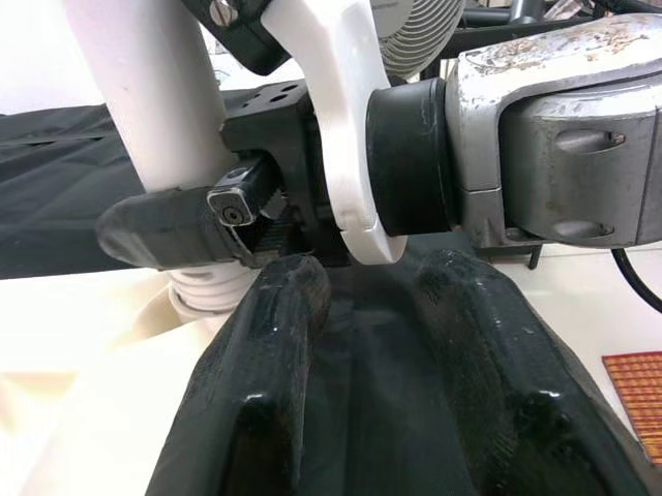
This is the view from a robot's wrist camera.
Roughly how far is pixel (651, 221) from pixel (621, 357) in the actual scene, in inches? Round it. 42
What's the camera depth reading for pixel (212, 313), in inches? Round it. 6
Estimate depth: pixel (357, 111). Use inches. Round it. 4
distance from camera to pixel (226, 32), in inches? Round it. 4
